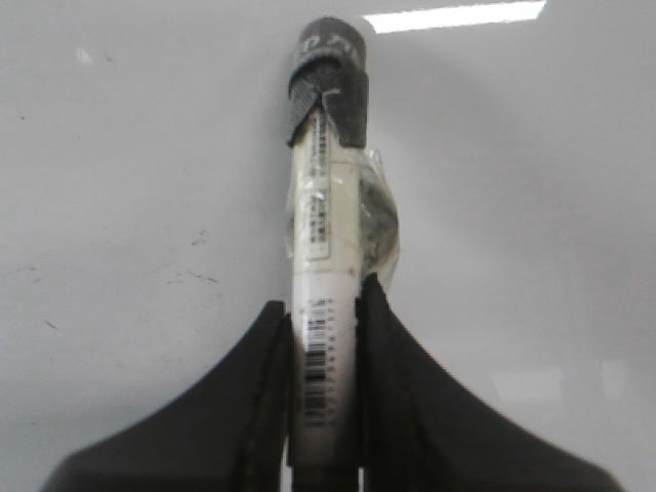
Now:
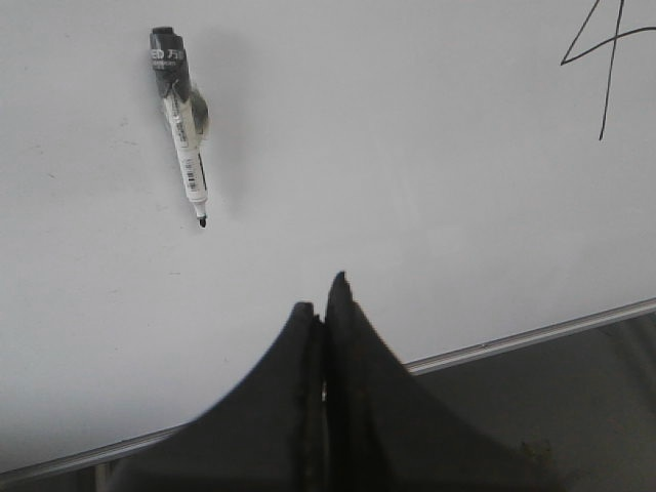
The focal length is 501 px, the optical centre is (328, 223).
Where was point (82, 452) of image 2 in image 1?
out of view
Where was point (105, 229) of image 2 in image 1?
hidden
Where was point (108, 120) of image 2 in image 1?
[172, 233]
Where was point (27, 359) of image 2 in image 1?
out of view
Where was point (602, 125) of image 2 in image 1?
out of view
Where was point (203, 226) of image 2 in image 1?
hidden
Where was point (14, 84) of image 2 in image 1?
[4, 150]
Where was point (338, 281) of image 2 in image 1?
on the gripper
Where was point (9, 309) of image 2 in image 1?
out of view
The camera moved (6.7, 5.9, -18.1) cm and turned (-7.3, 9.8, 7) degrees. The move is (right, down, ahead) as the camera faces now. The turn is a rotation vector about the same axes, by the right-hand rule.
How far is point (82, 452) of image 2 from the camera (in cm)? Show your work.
In image 1: out of view, so can't triangulate
Depth by eye ~ 45.5 cm
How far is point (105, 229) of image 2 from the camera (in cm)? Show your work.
In image 1: hidden, so can't triangulate
Depth by eye ~ 36.9 cm
